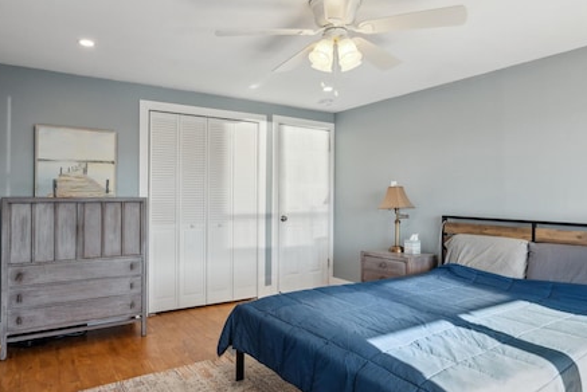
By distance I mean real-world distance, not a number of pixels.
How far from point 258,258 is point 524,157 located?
3007mm

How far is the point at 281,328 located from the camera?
2262mm

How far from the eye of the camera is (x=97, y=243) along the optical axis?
3456mm

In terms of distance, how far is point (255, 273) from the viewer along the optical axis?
494 cm

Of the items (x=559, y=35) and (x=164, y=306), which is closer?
(x=559, y=35)

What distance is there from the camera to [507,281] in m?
3.15

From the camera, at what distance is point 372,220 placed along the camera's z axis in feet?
16.3

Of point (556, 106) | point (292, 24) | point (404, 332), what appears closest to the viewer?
point (404, 332)

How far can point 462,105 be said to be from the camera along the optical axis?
4001 mm

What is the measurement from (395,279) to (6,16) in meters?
3.33

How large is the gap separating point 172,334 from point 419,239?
106 inches

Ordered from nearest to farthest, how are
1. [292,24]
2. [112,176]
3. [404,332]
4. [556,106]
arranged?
[404,332]
[292,24]
[556,106]
[112,176]

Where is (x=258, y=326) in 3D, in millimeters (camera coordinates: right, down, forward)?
(-214, 790, 2433)

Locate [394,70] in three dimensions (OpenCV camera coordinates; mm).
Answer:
(897, -1125, 3655)

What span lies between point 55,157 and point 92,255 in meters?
1.02

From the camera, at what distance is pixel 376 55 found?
248cm

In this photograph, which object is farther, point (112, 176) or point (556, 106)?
point (112, 176)

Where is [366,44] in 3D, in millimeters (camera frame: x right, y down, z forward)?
(417, -876, 2360)

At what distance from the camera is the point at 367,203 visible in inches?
200

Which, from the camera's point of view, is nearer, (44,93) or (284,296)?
(284,296)

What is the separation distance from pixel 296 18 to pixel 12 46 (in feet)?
7.32

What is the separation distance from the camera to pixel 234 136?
187 inches

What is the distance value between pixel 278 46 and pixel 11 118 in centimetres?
248
